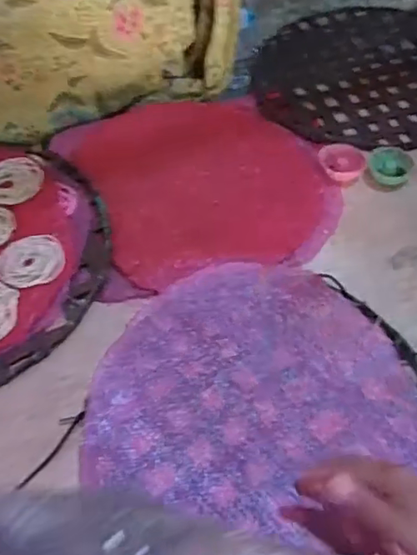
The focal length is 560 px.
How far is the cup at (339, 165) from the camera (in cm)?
78.0
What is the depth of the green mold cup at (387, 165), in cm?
77.5
